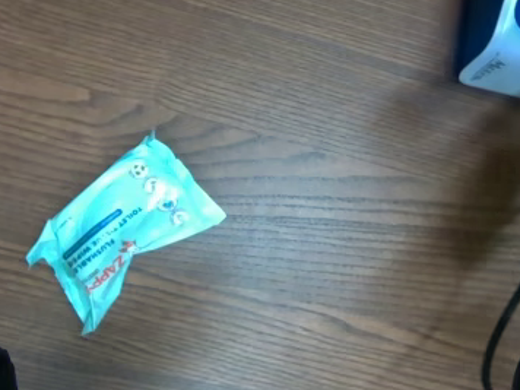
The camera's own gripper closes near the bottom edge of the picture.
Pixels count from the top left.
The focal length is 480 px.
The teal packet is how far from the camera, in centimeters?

32.6

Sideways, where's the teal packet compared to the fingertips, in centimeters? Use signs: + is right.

-8.9

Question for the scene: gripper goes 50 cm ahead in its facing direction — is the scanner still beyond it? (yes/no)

no

